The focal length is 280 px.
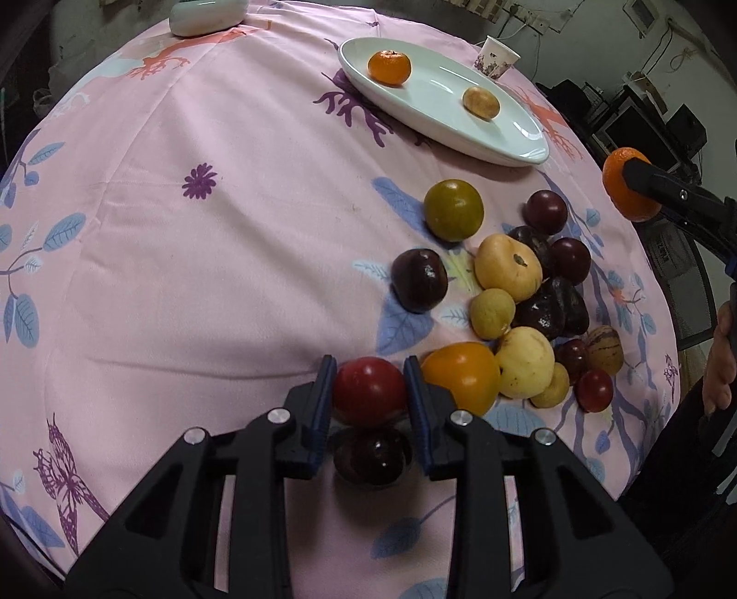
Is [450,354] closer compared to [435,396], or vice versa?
[435,396]

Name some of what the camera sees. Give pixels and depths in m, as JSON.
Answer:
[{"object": "orange tomato", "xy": [463, 376], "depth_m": 0.111}, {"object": "green-yellow fruit", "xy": [454, 210], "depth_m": 0.153}, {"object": "red tomato", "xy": [368, 390], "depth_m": 0.102}, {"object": "dark plum", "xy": [371, 455], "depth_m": 0.091}]

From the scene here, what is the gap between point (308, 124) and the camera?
18.9 cm

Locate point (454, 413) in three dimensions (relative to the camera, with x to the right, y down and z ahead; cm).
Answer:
(2.7, 3.7, 7.9)

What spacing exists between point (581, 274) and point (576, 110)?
127.3cm

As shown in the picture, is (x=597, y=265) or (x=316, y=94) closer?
(x=316, y=94)

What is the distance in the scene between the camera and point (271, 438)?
0.068 m

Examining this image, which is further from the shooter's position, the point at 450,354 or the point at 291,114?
the point at 291,114

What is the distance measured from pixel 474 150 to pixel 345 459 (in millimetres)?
224

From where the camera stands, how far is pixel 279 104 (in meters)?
0.192

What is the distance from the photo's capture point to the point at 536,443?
2.40 inches

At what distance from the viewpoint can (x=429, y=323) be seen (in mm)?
147

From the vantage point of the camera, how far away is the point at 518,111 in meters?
0.285

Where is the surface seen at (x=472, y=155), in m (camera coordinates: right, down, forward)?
(0.087, -0.114, 0.205)

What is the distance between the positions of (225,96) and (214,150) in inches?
3.27

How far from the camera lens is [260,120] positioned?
0.178m

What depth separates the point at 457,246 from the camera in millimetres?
177

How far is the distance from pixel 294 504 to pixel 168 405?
69mm
